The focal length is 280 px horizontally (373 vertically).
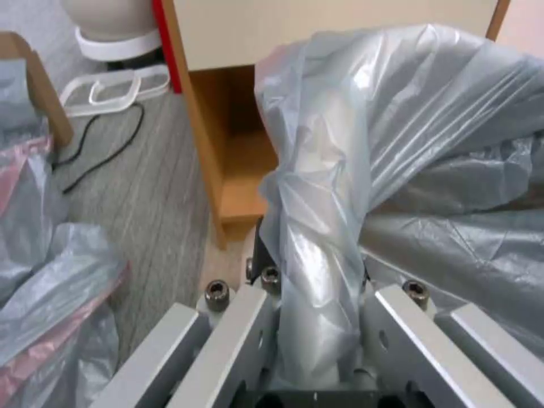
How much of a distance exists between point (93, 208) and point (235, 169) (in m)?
0.336

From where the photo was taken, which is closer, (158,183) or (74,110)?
(158,183)

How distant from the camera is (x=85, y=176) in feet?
2.192

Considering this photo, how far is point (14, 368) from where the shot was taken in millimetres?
328

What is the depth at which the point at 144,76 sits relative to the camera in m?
0.931

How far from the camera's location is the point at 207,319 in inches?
3.59

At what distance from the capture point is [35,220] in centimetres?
45.0

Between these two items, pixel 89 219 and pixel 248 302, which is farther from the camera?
pixel 89 219

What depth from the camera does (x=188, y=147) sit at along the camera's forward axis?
0.718m

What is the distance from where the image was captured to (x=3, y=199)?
43.6 cm

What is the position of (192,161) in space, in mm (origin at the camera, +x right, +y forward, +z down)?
(-201, 685, -77)

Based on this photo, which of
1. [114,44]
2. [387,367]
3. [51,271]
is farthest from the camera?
[114,44]

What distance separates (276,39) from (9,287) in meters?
0.457

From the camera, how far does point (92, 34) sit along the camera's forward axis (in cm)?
86.2

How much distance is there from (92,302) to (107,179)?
1.138ft

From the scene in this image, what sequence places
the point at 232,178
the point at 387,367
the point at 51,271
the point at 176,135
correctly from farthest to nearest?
1. the point at 176,135
2. the point at 232,178
3. the point at 51,271
4. the point at 387,367

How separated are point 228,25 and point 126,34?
0.746m

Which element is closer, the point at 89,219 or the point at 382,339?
the point at 382,339

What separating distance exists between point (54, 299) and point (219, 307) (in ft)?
1.238

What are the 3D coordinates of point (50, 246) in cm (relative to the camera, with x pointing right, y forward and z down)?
(-36.2, 44.4, 5.2)

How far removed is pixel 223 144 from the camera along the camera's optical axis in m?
0.553

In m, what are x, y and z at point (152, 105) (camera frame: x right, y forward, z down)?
(-0.370, 0.840, -0.224)

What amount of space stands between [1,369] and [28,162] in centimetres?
29.3
